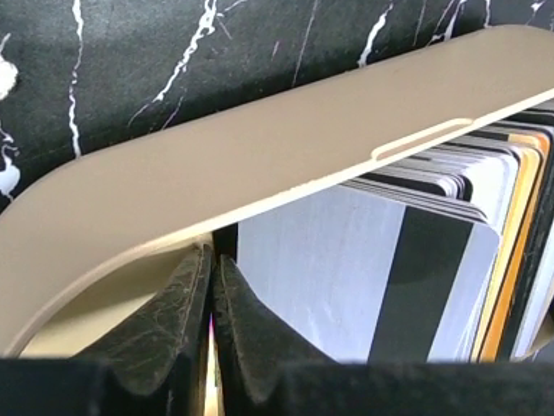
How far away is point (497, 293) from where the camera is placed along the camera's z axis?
156 millimetres

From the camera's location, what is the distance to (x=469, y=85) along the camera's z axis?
0.430 feet

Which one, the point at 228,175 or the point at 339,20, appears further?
the point at 339,20

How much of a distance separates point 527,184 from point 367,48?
0.052 metres

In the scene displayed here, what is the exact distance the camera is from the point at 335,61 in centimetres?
14.7

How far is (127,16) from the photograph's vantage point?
112 millimetres

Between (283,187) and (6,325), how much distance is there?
0.172 feet

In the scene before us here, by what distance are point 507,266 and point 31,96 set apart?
12.3 centimetres

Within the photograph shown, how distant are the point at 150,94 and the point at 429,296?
0.254 ft

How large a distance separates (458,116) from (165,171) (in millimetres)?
60

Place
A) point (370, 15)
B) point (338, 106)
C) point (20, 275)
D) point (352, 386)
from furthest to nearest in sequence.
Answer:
1. point (370, 15)
2. point (338, 106)
3. point (20, 275)
4. point (352, 386)

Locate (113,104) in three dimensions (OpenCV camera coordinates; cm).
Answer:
(-3.6, -2.2, 12.0)

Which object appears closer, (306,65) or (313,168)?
(313,168)

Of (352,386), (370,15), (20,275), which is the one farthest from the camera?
(370,15)

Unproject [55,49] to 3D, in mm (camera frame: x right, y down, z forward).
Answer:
(-44, -31, 107)

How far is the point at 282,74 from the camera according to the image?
0.140m

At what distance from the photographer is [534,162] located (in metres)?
0.138

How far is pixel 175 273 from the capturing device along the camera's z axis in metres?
0.124

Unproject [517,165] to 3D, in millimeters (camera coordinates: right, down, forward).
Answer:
(54, -10, 135)

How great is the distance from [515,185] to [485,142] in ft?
0.044

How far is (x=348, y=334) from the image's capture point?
0.144 meters

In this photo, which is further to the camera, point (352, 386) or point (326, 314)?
point (326, 314)

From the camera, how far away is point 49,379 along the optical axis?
3.3 centimetres
